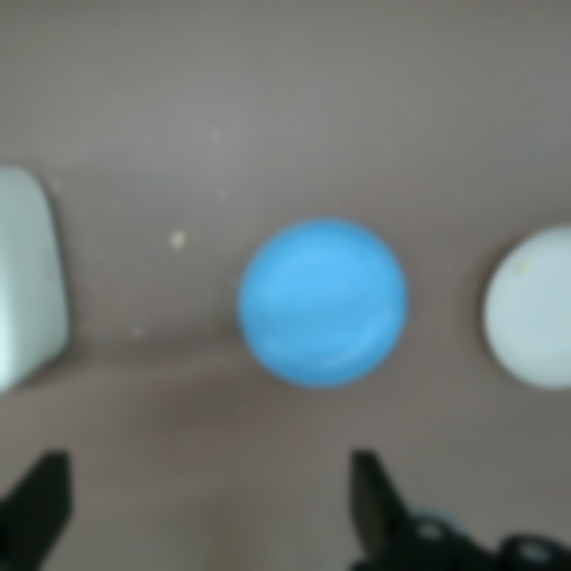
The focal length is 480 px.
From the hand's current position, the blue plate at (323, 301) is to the right.
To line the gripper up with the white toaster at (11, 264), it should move 8 inches to the left and 2 inches up.
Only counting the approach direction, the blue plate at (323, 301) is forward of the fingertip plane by 16 inches.
